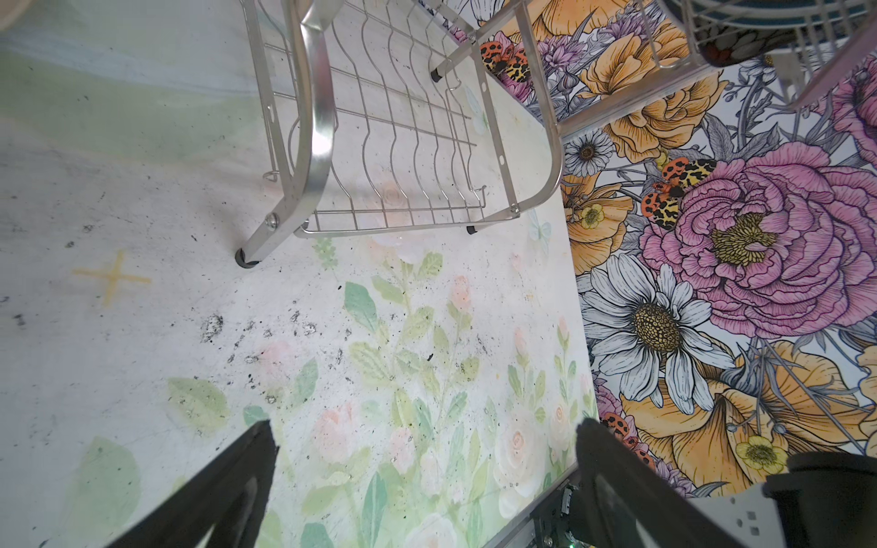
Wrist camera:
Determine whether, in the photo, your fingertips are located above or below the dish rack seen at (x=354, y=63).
The fingertips appear below the dish rack seen at (x=354, y=63) in the photo.
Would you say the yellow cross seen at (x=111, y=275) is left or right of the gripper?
Left, no doubt.
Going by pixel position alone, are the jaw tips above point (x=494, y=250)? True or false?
False.
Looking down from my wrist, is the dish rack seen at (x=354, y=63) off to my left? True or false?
True
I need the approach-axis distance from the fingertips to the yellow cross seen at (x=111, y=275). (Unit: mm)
About 103 millimetres along the axis.
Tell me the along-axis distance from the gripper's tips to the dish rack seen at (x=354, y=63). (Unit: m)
I'd say 0.361 metres.
